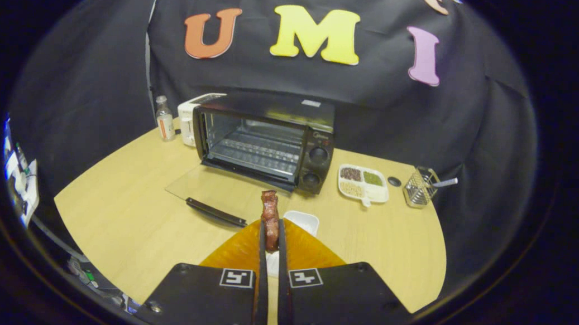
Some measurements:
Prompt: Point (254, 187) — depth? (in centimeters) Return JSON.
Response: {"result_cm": 45}

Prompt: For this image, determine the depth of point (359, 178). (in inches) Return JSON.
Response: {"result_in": 20}

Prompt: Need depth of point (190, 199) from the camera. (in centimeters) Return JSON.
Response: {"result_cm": 31}

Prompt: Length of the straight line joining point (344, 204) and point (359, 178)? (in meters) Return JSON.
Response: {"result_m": 0.12}

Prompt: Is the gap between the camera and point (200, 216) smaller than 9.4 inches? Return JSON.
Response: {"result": false}

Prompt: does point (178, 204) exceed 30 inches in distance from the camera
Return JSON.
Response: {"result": false}

